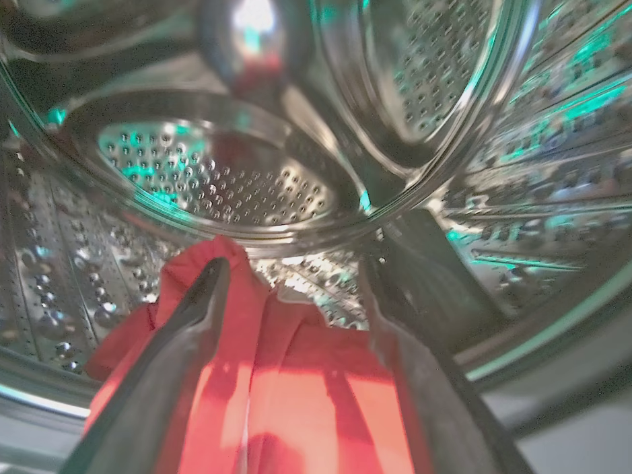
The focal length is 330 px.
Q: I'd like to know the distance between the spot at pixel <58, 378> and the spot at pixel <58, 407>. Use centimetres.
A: 1.9
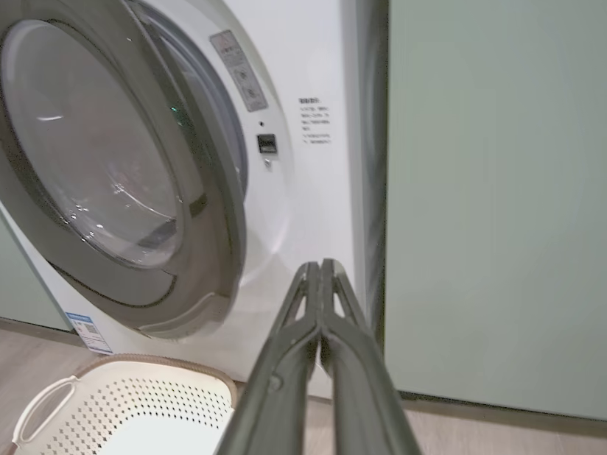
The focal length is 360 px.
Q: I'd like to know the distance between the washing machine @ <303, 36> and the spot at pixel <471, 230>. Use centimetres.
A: 26.4
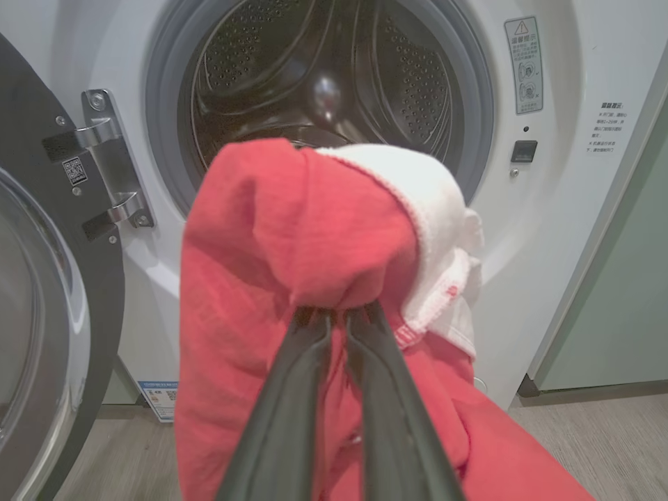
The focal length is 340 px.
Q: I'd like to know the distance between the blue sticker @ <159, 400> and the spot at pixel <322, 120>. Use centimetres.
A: 51.4
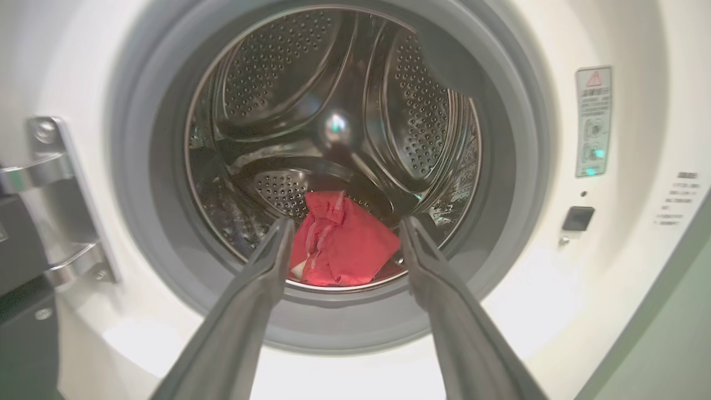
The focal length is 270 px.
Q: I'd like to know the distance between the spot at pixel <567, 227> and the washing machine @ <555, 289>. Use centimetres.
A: 6.7
